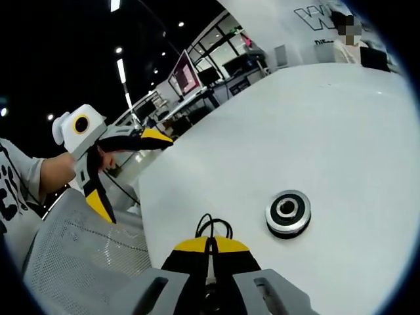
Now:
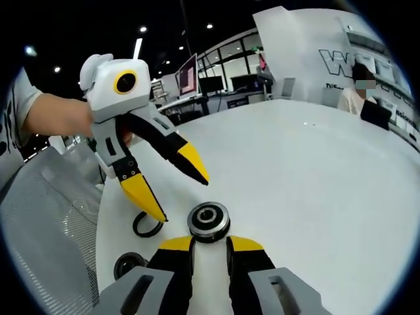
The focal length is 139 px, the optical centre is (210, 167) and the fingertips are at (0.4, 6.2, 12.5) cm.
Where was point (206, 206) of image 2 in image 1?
[283, 197]
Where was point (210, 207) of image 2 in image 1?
[288, 197]
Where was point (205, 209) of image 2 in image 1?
[283, 200]
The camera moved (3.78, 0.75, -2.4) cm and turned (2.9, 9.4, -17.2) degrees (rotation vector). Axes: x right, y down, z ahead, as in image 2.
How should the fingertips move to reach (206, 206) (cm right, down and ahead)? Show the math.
In image 1: (283, 197)
Lens distortion: too large to triangulate
Depth by eye ~ 14.0 cm
Right of the camera = (x - centre x) * depth / focal length = (206 - 210) * 14.0 / 139 = -0.4 cm
Down from the camera = (y - centre y) * depth / focal length = (206 - 167) * 14.0 / 139 = 3.9 cm
From the fingertips = (right, down, depth) - fingertips = (-0.4, 3.9, 14.0) - (0.4, 6.2, 12.5) = (-0.8, -2.3, 1.5) cm
If I closed now, would that point be between the fingertips? no
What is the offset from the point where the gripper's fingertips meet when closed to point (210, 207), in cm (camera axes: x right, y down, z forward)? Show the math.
In image 1: (288, 197)
Lens distortion: too large to triangulate
Depth by eye ~ 13.8 cm
Right of the camera = (x - centre x) * depth / focal length = (210 - 210) * 13.8 / 139 = 0.0 cm
Down from the camera = (y - centre y) * depth / focal length = (207 - 167) * 13.8 / 139 = 4.0 cm
From the fingertips = (right, down, depth) - fingertips = (0.0, 4.0, 13.8) - (0.4, 6.2, 12.5) = (-0.4, -2.2, 1.3) cm
If I closed now, would that point be between the fingertips? no
